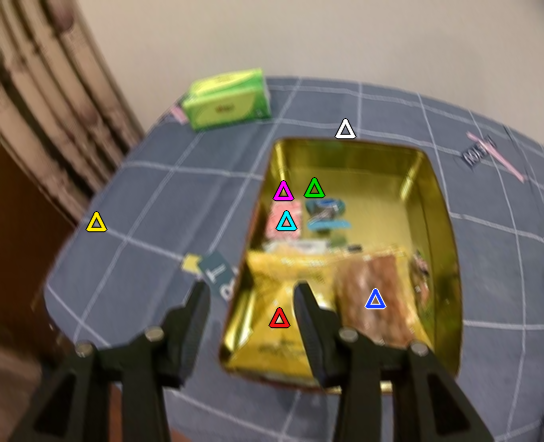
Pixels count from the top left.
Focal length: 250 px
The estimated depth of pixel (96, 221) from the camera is 30.3 centimetres.
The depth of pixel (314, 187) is 27.9 centimetres.
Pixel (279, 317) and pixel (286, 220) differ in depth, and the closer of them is pixel (279, 317).
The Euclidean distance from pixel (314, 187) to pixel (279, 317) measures 16.8 centimetres.
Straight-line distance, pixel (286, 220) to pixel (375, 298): 11.2 centimetres.
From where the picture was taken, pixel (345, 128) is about 33.8 centimetres away.
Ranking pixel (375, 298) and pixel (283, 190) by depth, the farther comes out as pixel (283, 190).
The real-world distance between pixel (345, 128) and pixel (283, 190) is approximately 15.3 centimetres.
